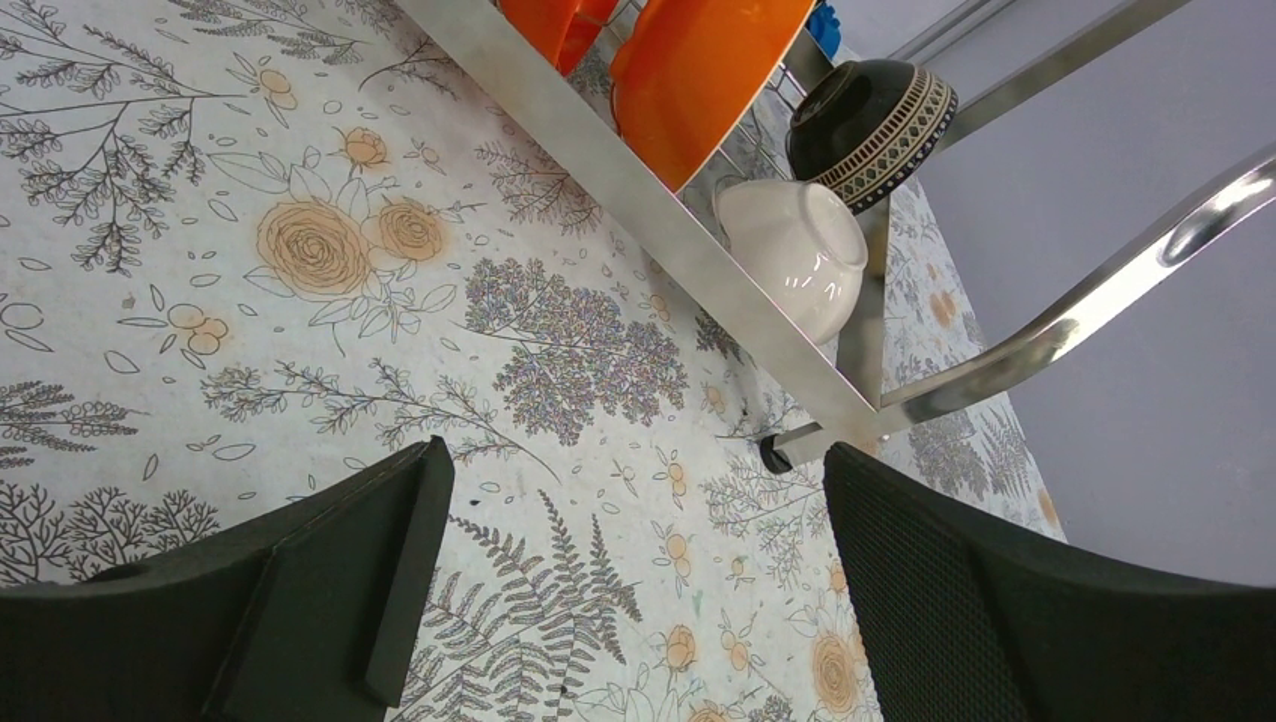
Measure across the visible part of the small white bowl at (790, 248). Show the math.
Real span ≈ 8.5 cm
Opposite edges: (745, 181), (854, 305)
Span in the image = √((854 - 745)² + (305 - 181)²) = 165 px
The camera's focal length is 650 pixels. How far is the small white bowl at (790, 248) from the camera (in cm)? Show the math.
Depth = focal length · real span / span in the image = 650 · 8.5 / 165 = 33.5 cm
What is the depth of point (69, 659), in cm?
5.3
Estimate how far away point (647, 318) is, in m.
0.349
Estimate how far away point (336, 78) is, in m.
0.268
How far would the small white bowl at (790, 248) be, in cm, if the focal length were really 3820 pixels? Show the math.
Depth = focal length · real span / span in the image = 3820 · 8.5 / 165 = 196.8 cm
